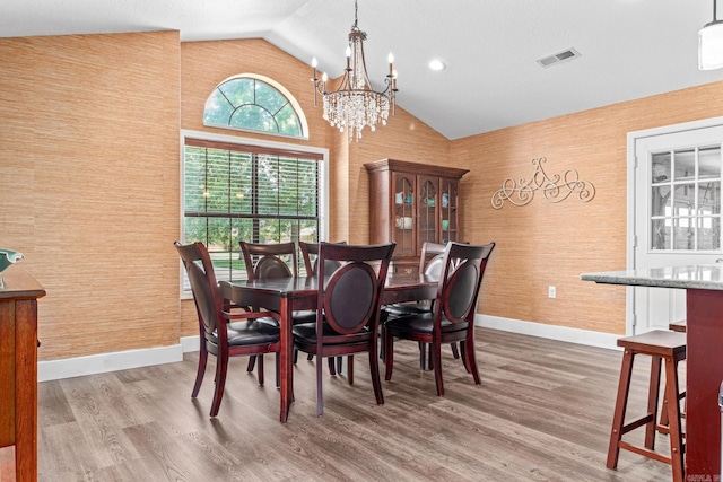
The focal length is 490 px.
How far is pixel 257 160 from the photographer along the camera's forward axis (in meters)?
5.02

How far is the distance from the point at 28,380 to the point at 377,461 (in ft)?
4.77

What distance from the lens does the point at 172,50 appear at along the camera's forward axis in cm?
416

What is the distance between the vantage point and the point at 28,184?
3.54 m

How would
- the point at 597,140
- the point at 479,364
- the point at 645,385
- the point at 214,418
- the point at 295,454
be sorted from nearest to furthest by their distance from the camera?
1. the point at 295,454
2. the point at 214,418
3. the point at 645,385
4. the point at 479,364
5. the point at 597,140

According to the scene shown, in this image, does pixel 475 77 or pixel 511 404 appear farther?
pixel 475 77

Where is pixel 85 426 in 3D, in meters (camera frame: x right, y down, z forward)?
(-1.52, 1.02, 2.69)

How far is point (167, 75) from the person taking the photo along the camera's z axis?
413 centimetres

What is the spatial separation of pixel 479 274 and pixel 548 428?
43.5 inches

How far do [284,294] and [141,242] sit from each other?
6.13 feet

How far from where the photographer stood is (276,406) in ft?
9.82

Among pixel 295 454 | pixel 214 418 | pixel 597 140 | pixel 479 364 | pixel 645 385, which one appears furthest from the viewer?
pixel 597 140

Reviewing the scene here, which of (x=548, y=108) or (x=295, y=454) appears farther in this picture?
(x=548, y=108)

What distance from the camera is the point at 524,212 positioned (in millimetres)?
5445

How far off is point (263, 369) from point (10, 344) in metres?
2.30

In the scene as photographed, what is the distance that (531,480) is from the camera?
6.82 feet

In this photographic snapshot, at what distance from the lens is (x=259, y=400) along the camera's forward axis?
3.12m

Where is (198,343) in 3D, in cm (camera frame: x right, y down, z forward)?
(-152, 96, 455)

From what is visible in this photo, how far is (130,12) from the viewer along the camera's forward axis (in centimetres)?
359

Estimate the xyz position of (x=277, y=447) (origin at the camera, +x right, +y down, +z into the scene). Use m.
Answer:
(-0.41, 1.02, 2.41)

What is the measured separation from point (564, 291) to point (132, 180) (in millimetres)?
4217

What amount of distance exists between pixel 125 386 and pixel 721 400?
342cm

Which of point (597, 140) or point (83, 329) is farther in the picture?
point (597, 140)
